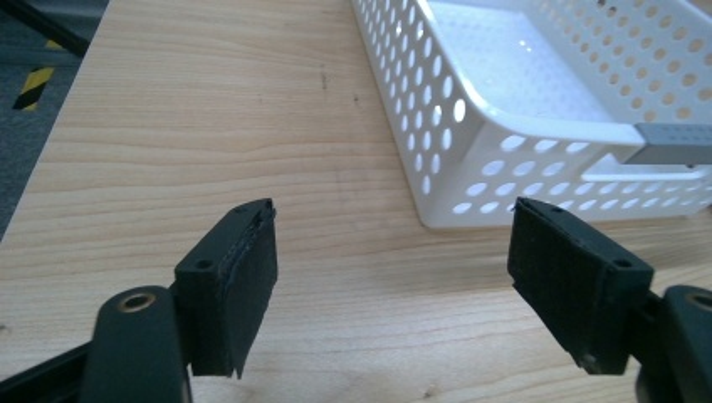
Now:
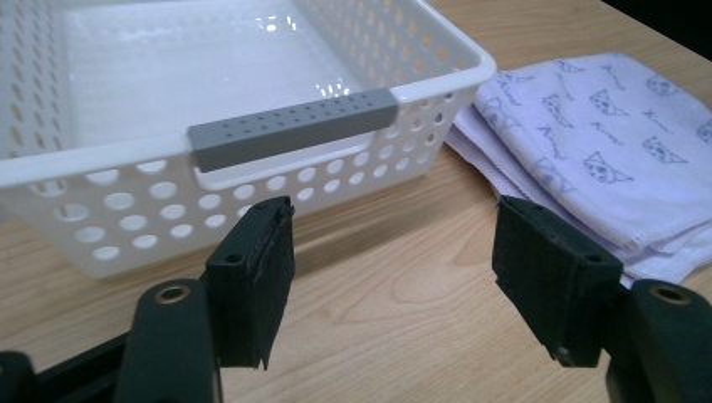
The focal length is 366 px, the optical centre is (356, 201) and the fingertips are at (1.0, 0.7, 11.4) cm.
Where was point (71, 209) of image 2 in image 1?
[493, 164]
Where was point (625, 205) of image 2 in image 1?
out of view
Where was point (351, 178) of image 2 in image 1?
[647, 201]
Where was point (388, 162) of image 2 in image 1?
[684, 195]
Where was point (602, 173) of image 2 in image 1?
out of view
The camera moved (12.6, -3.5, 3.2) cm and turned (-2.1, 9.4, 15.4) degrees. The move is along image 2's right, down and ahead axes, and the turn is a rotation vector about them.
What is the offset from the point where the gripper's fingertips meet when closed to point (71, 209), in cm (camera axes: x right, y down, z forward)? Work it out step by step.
In image 1: (493, 164)
Lens distortion: small
Corrected for the turn = (493, 164) rotated by (2.1, -9.4, -15.4) degrees = (414, 126)
Disparity in x = 414 - 71 = 343 px
Pixels from centre = 414 - 356 = 58 px
Depth = (focal length · move right - pixels from centre · move ahead) / disparity = (366 · 12.6 - 58 · 3.2) / 343 = (4611.6 - 185.6) / 343 = 4426 / 343 = 12.9 cm
Right of the camera ≈ -10.2 cm
Down from the camera ≈ 0.3 cm
Offset = (right, down, depth) - fingertips = (-10.2, 0.3, 12.9) - (1.0, 0.7, 11.4) = (-11.2, -0.4, 1.5) cm
If I closed now, would that point be between the fingertips? no
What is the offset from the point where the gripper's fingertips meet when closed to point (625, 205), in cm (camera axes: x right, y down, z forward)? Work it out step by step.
In image 1: out of view, so can't triangulate
Depth by eye ≈ 20.8 cm
Right of the camera ≈ 15.5 cm
Down from the camera ≈ 0.2 cm
Offset = (right, down, depth) - fingertips = (15.5, 0.2, 20.8) - (1.0, 0.7, 11.4) = (14.5, -0.5, 9.4) cm
If I closed now, would that point be between the fingertips? no
